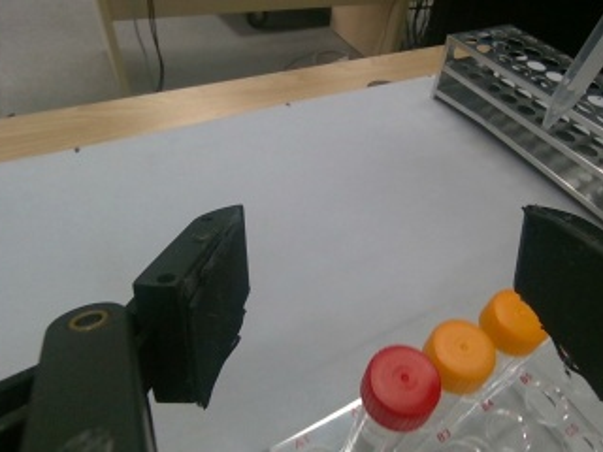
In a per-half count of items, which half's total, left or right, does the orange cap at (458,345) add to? right
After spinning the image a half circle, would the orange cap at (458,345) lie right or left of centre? left
